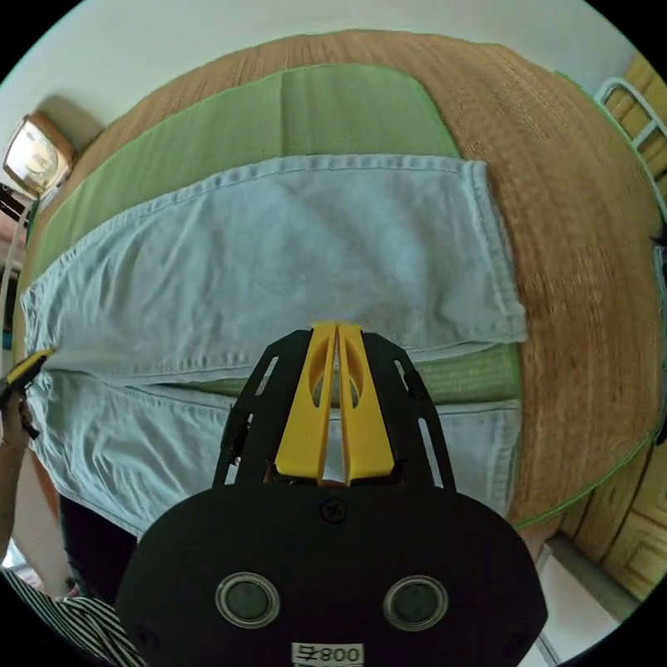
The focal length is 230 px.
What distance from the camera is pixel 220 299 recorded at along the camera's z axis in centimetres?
23.7

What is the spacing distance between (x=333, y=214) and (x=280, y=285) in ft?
0.32

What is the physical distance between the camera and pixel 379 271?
0.22 metres

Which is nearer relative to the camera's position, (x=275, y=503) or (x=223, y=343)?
(x=275, y=503)

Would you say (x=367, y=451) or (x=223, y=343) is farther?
(x=223, y=343)

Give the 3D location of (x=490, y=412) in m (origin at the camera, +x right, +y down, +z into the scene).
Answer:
(0.161, 0.081, 0.197)

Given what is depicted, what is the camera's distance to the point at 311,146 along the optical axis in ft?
0.80

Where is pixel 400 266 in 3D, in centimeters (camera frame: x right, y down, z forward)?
(6.7, -6.7, 22.0)

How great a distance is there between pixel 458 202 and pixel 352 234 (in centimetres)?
13.2

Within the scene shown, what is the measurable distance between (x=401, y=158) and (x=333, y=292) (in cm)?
19.1

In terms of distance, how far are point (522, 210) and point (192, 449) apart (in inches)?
19.84

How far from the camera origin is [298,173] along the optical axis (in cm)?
23.9

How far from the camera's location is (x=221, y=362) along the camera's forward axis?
0.750 ft

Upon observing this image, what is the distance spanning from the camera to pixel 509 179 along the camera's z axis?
215mm

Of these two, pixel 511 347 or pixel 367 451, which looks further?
pixel 511 347

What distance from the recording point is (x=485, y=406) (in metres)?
0.20

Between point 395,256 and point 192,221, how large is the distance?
26.1 cm

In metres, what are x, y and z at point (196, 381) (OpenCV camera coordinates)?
(-0.154, 0.054, 0.230)

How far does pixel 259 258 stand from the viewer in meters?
0.24

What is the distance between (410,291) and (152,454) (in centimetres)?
37.6

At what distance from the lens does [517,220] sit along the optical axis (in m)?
0.21
